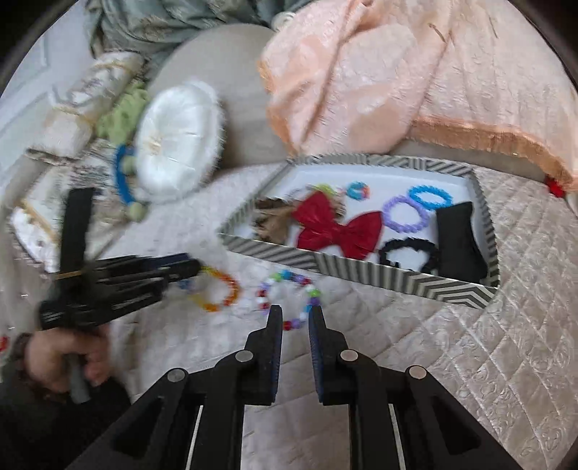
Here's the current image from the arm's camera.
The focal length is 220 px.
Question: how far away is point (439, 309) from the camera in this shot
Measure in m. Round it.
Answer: 0.17 metres or so.

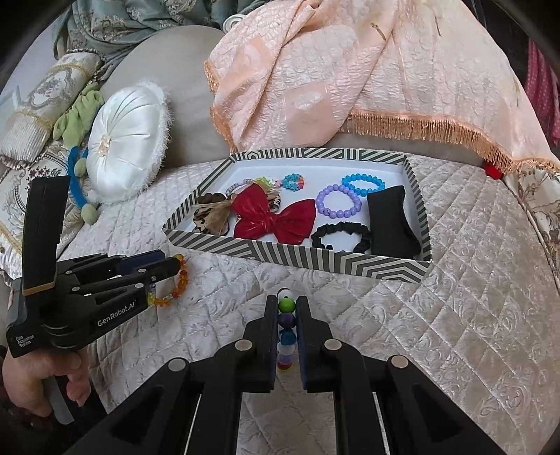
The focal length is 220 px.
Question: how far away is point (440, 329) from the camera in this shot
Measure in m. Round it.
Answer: 0.15 metres or so.

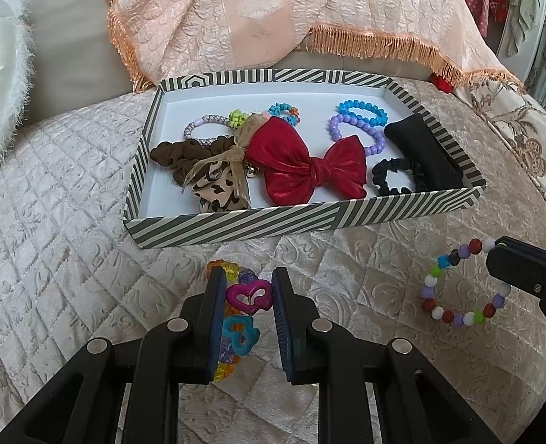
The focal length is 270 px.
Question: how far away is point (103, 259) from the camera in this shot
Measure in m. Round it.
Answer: 0.18 metres or so.

